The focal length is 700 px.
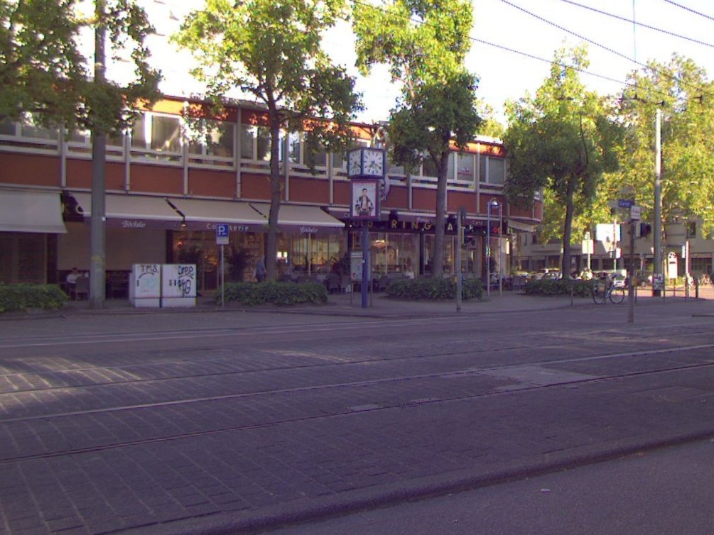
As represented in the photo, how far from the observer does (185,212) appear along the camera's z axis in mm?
26547

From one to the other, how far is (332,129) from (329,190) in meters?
5.70

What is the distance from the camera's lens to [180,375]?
8524mm

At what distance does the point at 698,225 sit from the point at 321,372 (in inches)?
2578

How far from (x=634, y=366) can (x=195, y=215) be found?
20.3m

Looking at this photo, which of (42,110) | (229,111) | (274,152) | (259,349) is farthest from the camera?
(229,111)

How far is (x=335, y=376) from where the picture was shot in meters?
8.59

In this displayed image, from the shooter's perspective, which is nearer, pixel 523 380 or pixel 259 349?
pixel 523 380

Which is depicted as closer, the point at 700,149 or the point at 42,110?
the point at 42,110

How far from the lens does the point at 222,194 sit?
29610mm

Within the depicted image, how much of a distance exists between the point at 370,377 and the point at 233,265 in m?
23.1

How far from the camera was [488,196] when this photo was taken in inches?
1486

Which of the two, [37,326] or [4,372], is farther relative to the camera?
[37,326]

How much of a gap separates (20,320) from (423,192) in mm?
20997

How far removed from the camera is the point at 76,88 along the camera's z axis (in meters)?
19.6

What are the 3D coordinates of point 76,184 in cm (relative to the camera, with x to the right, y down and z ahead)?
(-1035, -296, 2661)

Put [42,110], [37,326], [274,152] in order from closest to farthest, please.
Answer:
[37,326], [42,110], [274,152]

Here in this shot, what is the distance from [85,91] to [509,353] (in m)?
15.4

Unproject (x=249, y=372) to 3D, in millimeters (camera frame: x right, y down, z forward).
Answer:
(-1328, 1261, 8853)

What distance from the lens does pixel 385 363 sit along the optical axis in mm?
9514

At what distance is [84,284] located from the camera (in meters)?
23.0

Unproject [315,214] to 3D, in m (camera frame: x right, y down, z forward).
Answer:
(-1.73, -2.20, 30.17)

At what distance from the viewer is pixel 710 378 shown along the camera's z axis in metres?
8.17
